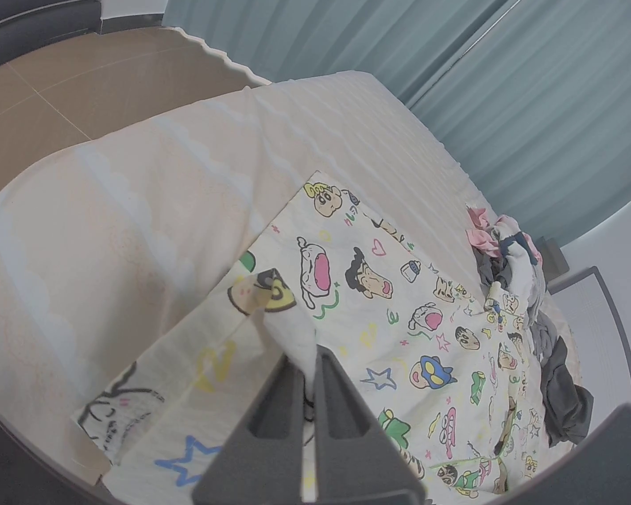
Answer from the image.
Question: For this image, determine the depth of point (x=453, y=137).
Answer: 1084 mm

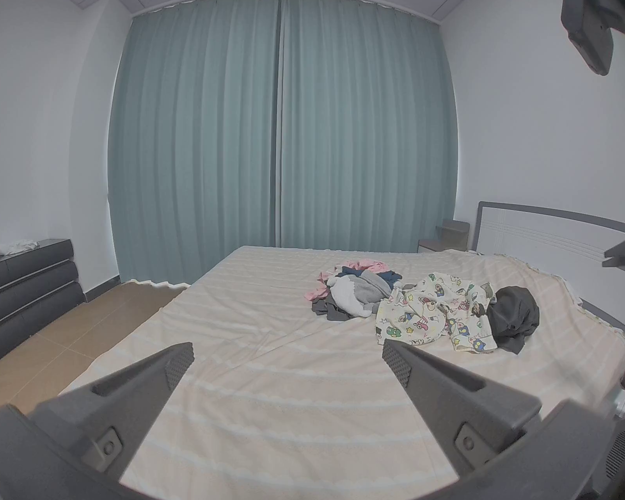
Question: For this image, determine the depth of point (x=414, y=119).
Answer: 1520 mm

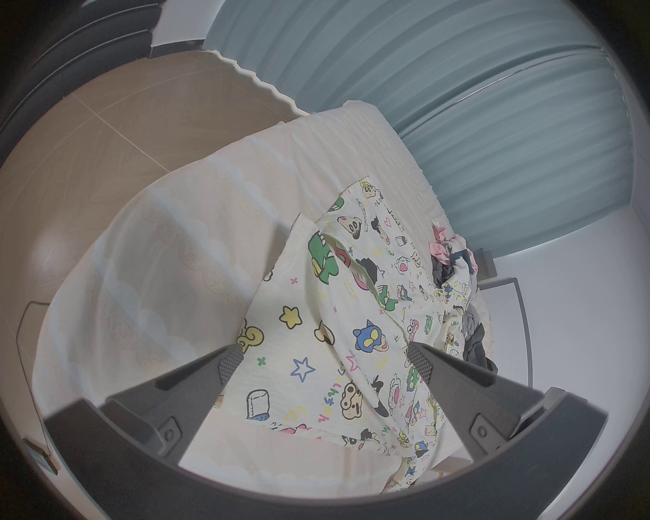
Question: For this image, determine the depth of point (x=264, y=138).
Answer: 218 mm

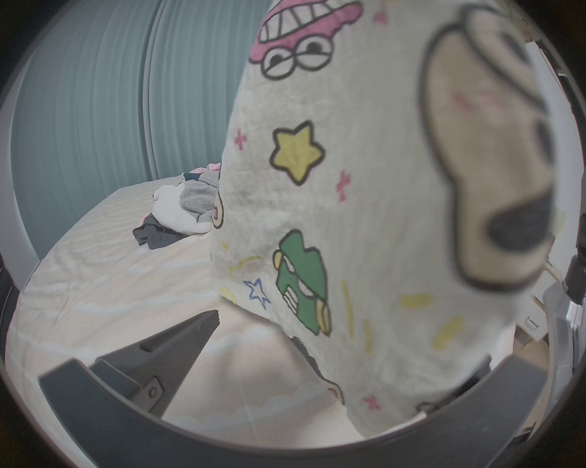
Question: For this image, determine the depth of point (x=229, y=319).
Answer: 163 mm

